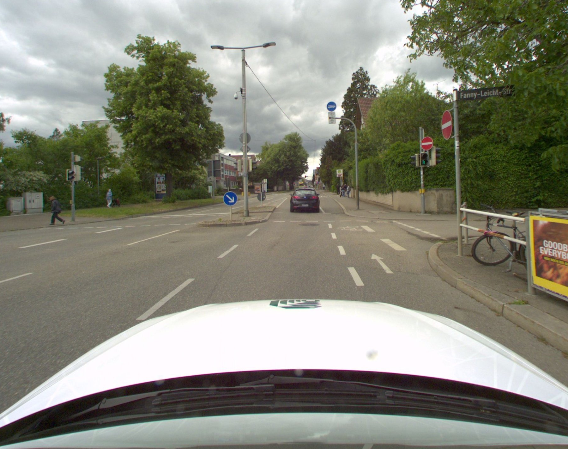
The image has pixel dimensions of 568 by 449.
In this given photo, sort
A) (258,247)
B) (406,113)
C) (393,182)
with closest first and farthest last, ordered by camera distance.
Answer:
(258,247)
(393,182)
(406,113)

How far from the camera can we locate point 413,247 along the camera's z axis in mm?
7421

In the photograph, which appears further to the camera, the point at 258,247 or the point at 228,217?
the point at 228,217

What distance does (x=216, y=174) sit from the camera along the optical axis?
125ft

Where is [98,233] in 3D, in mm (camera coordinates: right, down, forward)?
(-7351, 296, 12472)

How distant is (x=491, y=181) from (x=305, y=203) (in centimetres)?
898

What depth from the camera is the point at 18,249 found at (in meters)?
9.20

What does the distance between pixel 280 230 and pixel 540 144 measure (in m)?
12.3

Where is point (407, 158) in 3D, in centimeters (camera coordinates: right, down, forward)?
(607, -318, 1459)

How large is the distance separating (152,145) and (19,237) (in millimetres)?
13627

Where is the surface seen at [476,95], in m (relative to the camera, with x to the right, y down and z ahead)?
(3.58, -2.34, 5.35)

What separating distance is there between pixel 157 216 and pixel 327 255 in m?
16.1

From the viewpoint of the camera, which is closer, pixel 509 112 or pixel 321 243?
pixel 509 112

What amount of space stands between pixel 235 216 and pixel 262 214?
1453 millimetres

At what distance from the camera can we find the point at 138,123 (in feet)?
76.2

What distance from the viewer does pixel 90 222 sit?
56.9 ft

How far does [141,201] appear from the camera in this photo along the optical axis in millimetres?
32133

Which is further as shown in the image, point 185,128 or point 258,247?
point 185,128

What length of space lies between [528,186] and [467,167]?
9.36 ft

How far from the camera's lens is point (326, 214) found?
1657 cm

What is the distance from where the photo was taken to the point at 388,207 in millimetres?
17844

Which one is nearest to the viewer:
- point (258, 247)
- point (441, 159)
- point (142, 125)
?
point (258, 247)

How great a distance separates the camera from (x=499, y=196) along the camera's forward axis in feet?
45.2
